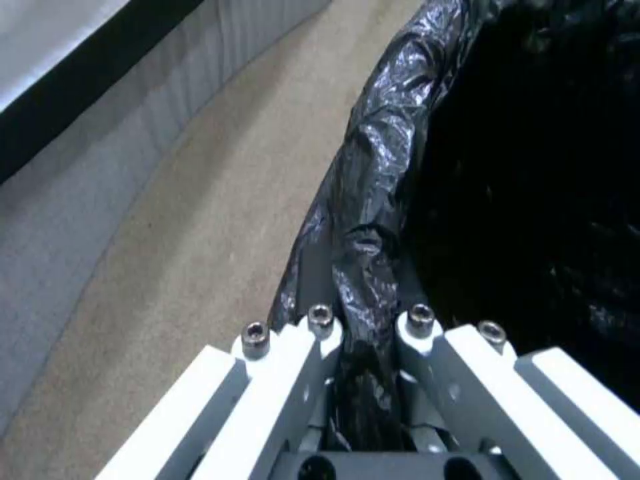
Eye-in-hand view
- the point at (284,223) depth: 55 cm
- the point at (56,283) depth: 37 cm
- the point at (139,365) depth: 41 cm
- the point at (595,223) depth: 20 cm
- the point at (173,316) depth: 44 cm
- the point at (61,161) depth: 36 cm
